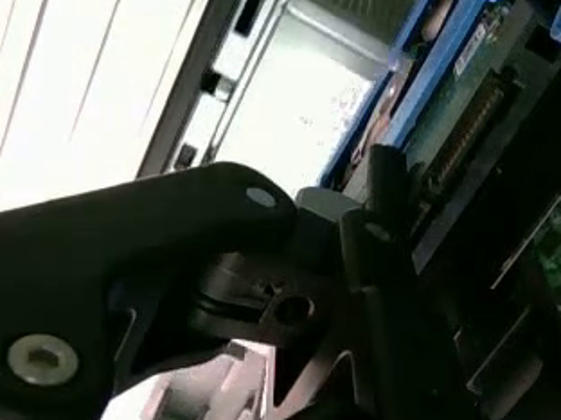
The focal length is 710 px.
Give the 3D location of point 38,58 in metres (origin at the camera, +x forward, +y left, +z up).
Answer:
(0.481, 0.149, 0.094)

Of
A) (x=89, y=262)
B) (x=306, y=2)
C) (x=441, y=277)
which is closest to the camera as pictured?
(x=89, y=262)

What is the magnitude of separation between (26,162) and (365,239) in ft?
1.461

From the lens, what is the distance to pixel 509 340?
0.126m

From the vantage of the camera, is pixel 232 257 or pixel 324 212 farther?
pixel 324 212

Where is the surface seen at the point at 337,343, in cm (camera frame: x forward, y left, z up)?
(9.8, -0.8, -1.9)

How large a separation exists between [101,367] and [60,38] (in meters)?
0.432

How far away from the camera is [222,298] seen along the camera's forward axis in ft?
0.355

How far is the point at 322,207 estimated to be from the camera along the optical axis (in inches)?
5.07

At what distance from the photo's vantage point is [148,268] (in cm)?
9.3

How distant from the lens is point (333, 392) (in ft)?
0.310

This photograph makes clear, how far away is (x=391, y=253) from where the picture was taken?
4.32 inches

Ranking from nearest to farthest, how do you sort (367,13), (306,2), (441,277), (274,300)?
(274,300) < (441,277) < (306,2) < (367,13)

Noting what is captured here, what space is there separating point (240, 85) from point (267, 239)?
0.197 m

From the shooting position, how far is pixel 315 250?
11.5 centimetres

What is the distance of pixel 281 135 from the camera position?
30.8 centimetres

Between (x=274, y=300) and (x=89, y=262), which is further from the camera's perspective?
(x=274, y=300)

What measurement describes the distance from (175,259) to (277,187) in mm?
27

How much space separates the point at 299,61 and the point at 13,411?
24.0 cm

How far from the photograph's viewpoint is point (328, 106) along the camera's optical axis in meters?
0.299

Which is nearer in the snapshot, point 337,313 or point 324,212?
point 337,313

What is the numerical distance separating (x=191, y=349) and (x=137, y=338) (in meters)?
0.011

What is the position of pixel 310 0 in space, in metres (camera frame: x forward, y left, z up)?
(0.283, -0.012, 0.080)
